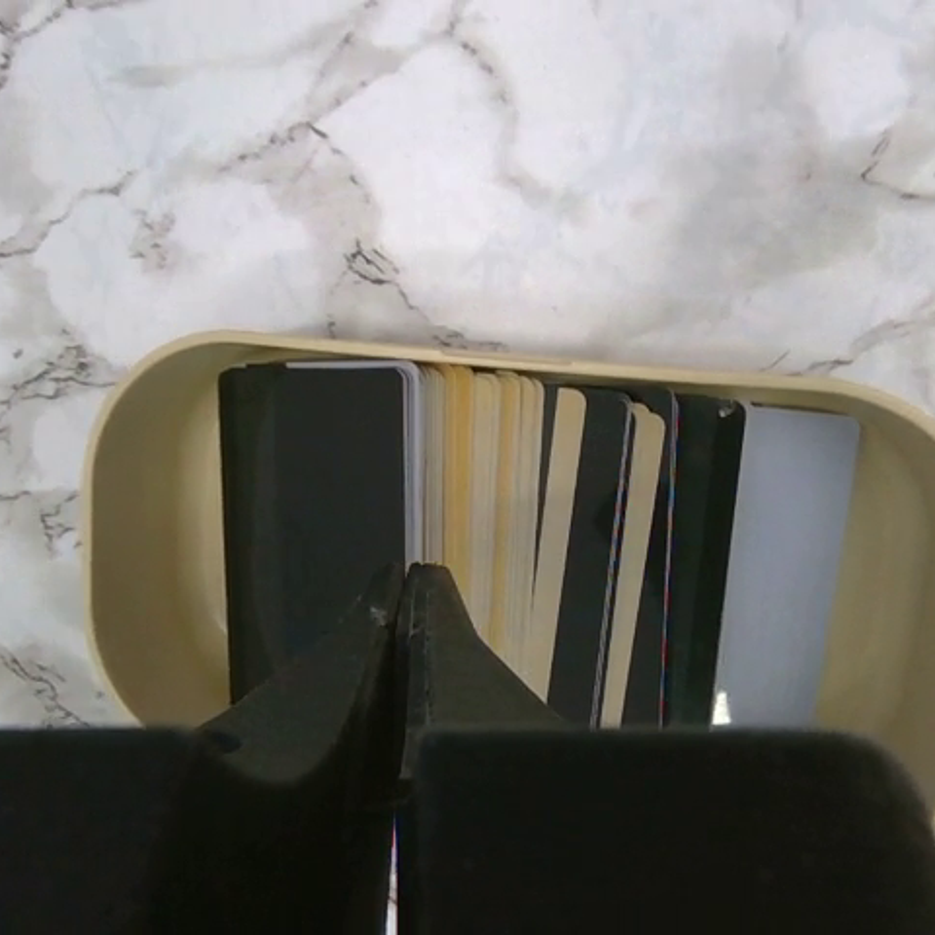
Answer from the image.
> How far apart sideways are the gripper tips and the beige oval tray @ (914, 632), and in what direction (m)? No need to be exact. Reply in plain English.
Roughly 0.11 meters right for the beige oval tray @ (914, 632).
> What depth does the camera see the beige oval tray @ (914, 632) at (m)? No need to be exact. Reply in plain English.
0.18 meters or so.
